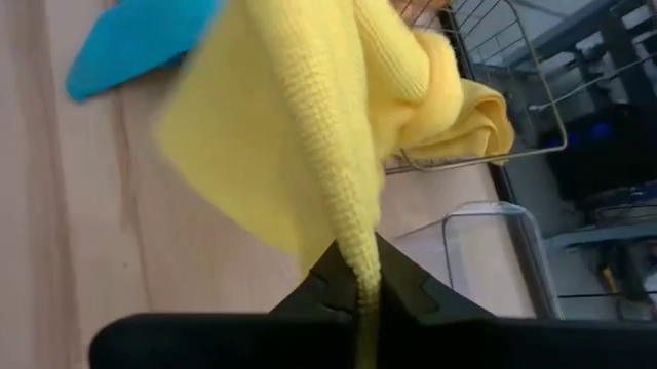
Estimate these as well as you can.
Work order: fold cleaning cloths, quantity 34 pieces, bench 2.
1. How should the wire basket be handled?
Grip it by its rim and lift slowly so that nothing snags on the wires.
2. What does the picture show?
A gripper holds a yellow cloth above a light wooden surface, with a wire basket, a clear container and a blue item nearby.
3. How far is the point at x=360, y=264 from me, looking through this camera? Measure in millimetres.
79 mm
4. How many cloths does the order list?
34 pieces
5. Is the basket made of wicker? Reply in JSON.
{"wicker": false, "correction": "The basket is made of metal wire."}
